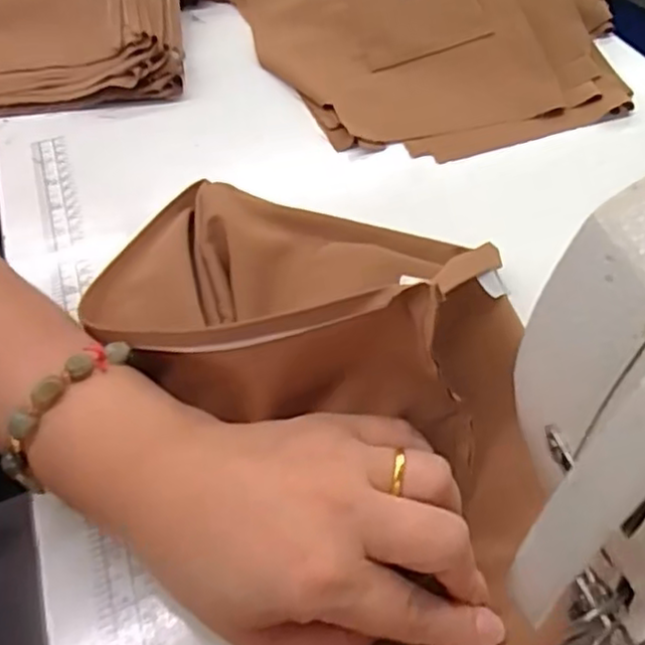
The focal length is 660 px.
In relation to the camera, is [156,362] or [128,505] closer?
[128,505]

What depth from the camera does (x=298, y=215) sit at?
1.391 ft

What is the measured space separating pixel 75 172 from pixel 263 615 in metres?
0.33

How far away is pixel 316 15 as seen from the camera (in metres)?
0.56

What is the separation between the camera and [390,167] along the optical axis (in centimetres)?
47.0

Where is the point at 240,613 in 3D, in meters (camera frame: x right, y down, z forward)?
(-0.027, 0.101, 0.272)

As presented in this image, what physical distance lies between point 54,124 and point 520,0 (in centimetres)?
39.2

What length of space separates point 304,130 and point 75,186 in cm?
16.3

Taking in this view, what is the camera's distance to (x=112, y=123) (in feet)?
1.65

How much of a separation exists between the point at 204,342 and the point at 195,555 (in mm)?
83

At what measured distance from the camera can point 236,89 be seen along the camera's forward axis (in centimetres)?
52.2

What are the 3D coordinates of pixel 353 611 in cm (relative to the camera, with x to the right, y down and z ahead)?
(1.4, 9.9, 26.3)

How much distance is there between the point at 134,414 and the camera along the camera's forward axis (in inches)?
11.93

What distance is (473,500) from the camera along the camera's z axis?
318 millimetres

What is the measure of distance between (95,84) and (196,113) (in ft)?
0.27

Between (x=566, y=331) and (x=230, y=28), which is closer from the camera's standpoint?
(x=566, y=331)

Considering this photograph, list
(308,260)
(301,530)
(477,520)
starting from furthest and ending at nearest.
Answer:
(308,260)
(477,520)
(301,530)

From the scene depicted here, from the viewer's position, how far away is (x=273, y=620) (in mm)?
272

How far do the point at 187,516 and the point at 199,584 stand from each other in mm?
23

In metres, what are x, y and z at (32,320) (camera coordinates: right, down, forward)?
(-0.127, -0.005, 0.319)

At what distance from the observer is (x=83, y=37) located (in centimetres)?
52.7

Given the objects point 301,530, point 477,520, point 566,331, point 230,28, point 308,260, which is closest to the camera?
point 566,331

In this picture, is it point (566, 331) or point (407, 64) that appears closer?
point (566, 331)
